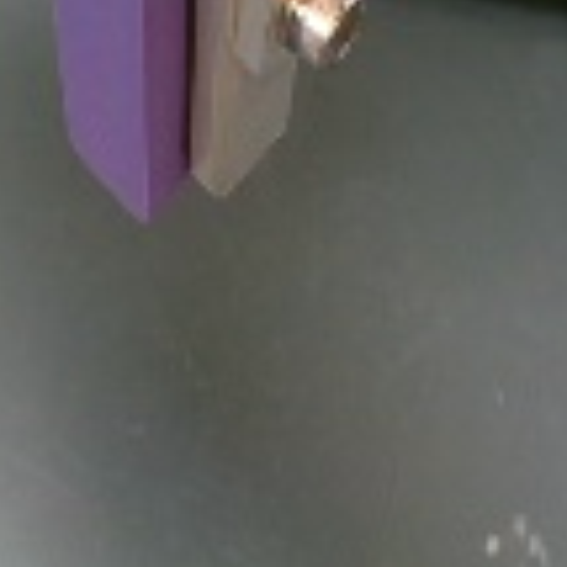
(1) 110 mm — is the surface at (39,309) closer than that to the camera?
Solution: No.
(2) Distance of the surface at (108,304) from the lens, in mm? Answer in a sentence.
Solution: The estimated depth of the surface at (108,304) from the camera is 203 mm.
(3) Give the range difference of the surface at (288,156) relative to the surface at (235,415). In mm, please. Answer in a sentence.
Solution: The front-to-back separation from the surface at (235,415) back to the surface at (288,156) is 43 mm.
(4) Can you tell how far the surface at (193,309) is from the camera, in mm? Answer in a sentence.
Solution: By my estimate, the surface at (193,309) is 209 mm from the camera.
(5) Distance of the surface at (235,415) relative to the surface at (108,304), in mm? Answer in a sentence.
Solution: The surface at (108,304) and the surface at (235,415) are 38 mm apart.
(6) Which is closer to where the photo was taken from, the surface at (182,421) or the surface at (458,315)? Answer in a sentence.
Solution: Looking at the surface at (182,421) and the surface at (458,315), what sits nearer the lens is the surface at (182,421).
